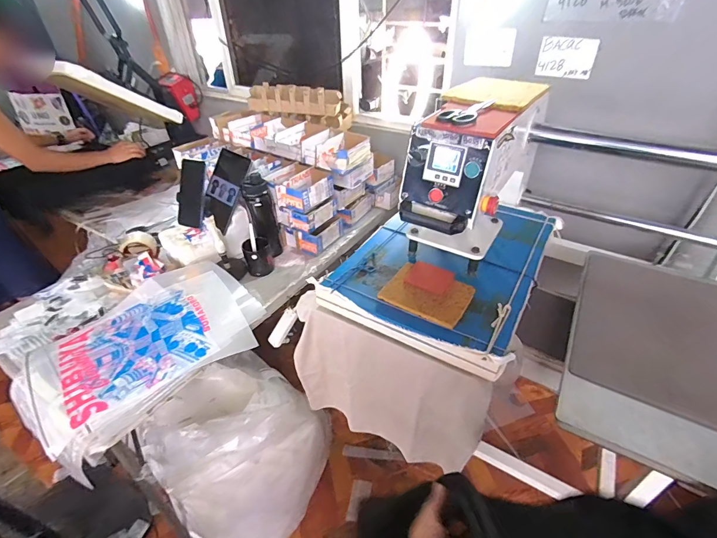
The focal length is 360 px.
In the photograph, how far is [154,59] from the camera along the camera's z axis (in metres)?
2.061

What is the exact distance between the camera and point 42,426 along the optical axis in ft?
2.635

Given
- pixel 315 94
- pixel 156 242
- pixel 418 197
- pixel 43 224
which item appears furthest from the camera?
pixel 43 224

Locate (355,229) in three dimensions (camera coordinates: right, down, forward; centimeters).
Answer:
(-0.8, -15.1, 139.7)

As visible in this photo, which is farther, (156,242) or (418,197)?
(156,242)

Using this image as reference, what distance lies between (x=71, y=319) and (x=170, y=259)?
1.015 ft

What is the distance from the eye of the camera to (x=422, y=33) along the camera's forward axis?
1.307 m

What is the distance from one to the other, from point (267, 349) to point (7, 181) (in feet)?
4.378

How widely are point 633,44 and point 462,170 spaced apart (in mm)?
933

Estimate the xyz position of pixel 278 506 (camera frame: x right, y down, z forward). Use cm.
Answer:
(-25.1, 75.6, 117.9)

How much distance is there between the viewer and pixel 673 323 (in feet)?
2.586

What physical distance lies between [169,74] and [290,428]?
2.023m

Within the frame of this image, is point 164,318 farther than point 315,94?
No

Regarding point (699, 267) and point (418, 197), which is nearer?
point (418, 197)

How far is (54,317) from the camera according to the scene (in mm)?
1057

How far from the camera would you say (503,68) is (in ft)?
3.898

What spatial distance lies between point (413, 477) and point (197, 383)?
2.691ft

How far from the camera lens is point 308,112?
4.625 ft

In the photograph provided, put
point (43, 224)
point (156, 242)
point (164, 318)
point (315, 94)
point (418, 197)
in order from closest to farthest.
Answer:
1. point (418, 197)
2. point (164, 318)
3. point (156, 242)
4. point (315, 94)
5. point (43, 224)

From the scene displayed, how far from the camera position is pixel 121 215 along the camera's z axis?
5.049 feet

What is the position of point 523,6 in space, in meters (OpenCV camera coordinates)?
(0.492, -0.779, 1.043)

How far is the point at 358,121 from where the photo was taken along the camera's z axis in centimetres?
158.8

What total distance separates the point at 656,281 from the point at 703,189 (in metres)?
0.267
